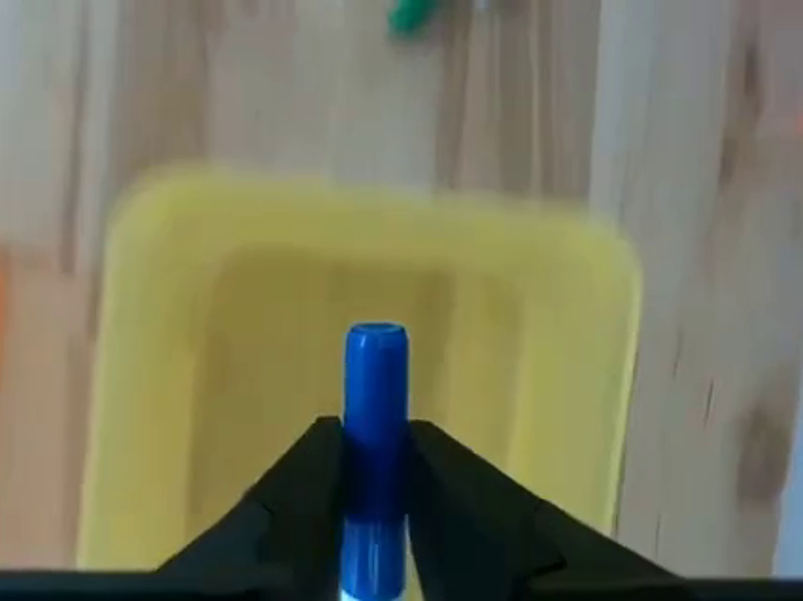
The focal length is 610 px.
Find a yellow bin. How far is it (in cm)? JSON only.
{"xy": [254, 263], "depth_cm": 20.8}
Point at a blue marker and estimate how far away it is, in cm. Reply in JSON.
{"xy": [375, 348], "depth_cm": 9.5}
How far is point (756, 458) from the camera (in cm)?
20.7
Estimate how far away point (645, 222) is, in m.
0.207
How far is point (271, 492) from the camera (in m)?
0.074
